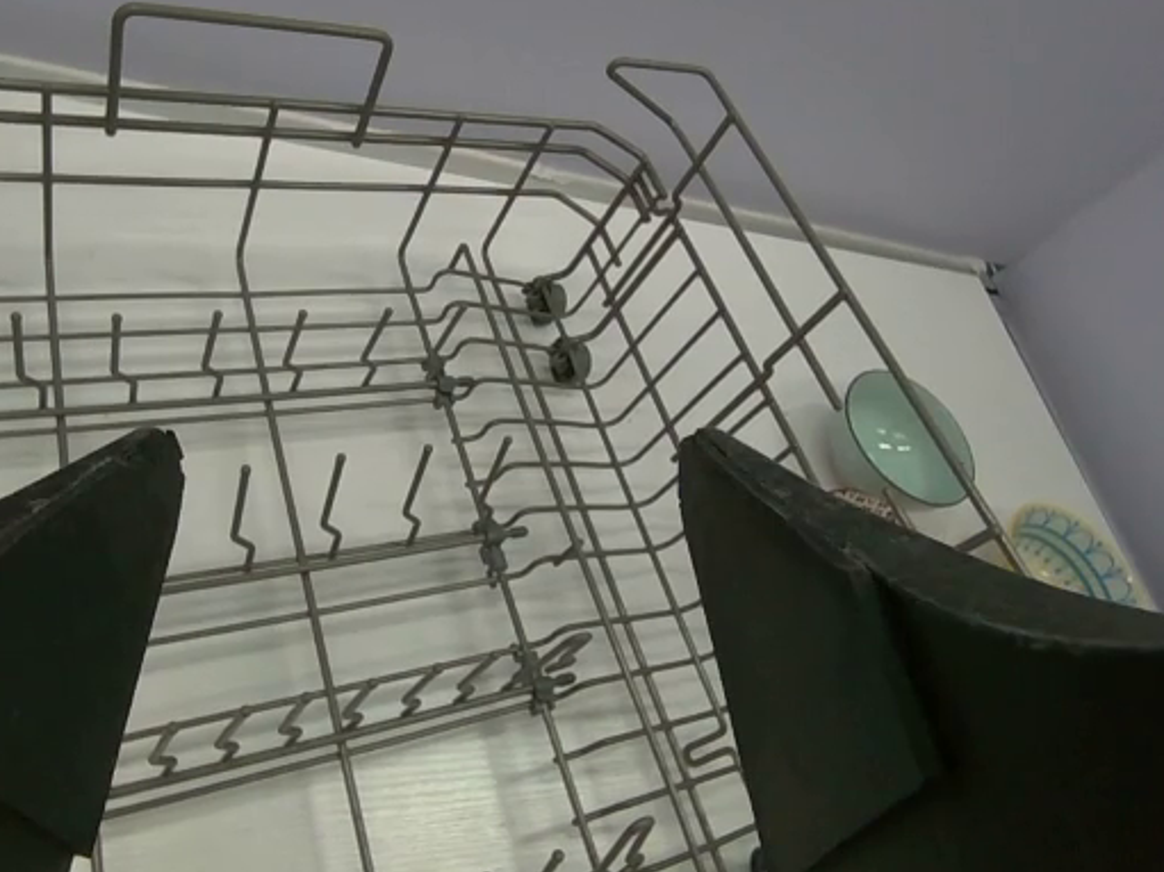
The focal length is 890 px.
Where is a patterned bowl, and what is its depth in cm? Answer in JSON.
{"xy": [1055, 540], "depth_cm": 67.3}
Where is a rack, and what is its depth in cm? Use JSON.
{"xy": [427, 374], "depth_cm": 55.4}
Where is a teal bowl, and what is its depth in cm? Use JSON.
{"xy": [882, 447], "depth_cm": 67.6}
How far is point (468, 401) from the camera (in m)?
0.569
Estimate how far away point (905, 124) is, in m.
0.762
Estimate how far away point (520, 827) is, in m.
0.434
